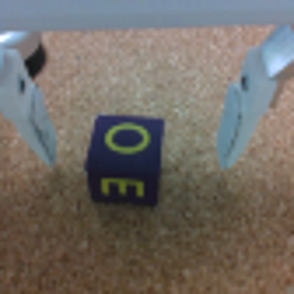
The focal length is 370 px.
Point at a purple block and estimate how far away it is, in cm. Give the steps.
Location: (124, 162)
Endpoints: (120, 199), (127, 116)
Apparent span = √((127 − 120)² + (199 − 116)²) = 83 px
True span ≈ 4.3 cm
Distance from the camera = focal length × true span ÷ apparent span = 370 × 4.3 ÷ 83 = 19.2 cm
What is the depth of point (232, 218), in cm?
19.5
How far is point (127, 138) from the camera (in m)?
0.18
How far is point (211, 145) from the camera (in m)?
0.23
